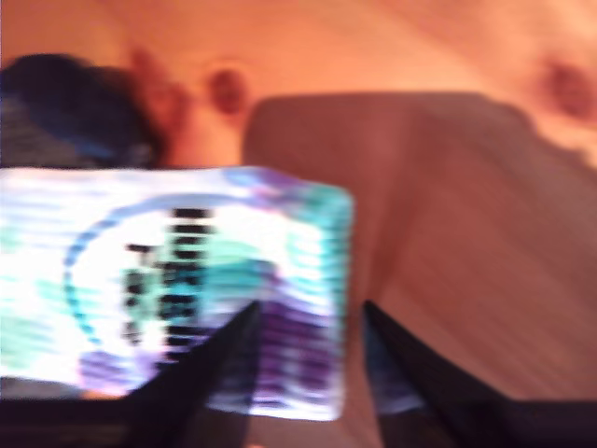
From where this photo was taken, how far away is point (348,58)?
I'd estimate 14.0 cm.
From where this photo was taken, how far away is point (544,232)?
I'd estimate 12.7 cm.
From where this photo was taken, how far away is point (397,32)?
I'd estimate 13.7 cm.
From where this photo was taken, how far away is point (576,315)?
I'd estimate 12.5 cm.
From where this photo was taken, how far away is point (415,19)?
I'd estimate 13.6 cm.
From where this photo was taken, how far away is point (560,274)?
I'd estimate 12.6 cm.
